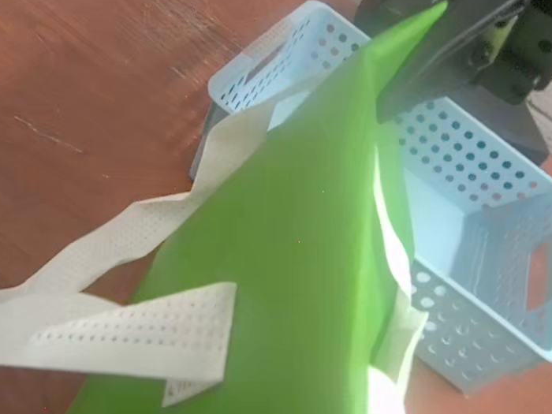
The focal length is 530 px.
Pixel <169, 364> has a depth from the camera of 13.2 centimeters.
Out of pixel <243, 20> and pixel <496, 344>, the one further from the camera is pixel <243, 20>.
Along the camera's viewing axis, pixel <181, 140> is 44.1 centimeters out.
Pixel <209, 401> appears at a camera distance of 12.7 centimeters.
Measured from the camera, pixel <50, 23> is 45.7 centimeters away.
